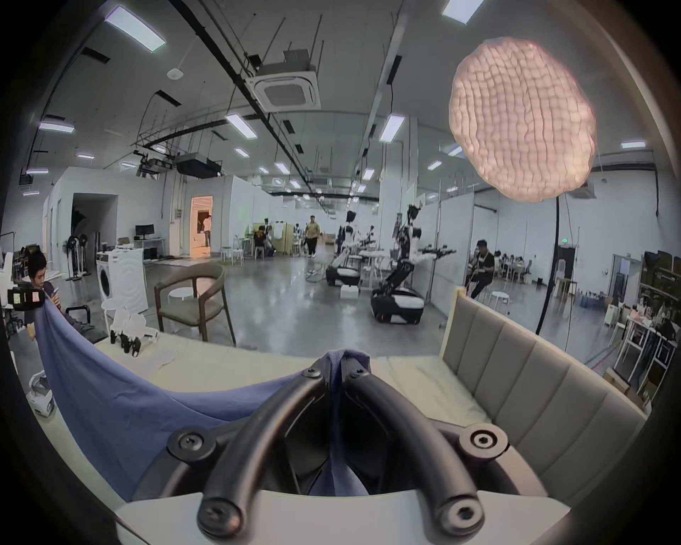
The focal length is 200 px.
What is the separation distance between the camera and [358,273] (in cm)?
404.1

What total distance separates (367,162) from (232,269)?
5.729m

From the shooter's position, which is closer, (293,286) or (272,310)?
(272,310)

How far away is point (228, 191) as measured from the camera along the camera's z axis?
5924 millimetres

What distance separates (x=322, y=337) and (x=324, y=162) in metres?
7.596

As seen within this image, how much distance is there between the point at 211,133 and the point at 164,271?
16.081ft

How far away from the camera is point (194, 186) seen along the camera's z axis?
5897 mm

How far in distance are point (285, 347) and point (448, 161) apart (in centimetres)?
810.6

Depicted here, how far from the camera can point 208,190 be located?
5.946 m

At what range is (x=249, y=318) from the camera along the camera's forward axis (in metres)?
2.371

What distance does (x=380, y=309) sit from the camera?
2.493 m

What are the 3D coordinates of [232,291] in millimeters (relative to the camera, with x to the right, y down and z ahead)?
(-1968, 342, 3304)

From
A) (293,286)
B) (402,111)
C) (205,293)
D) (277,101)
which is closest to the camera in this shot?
(205,293)

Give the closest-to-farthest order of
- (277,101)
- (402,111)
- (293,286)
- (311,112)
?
(277,101), (293,286), (402,111), (311,112)

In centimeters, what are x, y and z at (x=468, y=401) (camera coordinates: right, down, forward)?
(51.5, 52.0, 60.0)

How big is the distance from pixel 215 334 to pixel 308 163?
7.768 meters

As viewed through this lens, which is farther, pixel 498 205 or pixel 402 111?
pixel 498 205

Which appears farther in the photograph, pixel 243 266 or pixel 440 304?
pixel 243 266

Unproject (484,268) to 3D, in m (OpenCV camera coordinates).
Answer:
(2.703, -0.086, 3.179)

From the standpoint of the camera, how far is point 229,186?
19.314 ft

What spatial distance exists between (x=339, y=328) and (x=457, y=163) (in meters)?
7.837

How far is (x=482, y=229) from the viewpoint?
7.263 meters

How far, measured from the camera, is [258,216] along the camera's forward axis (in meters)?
6.960
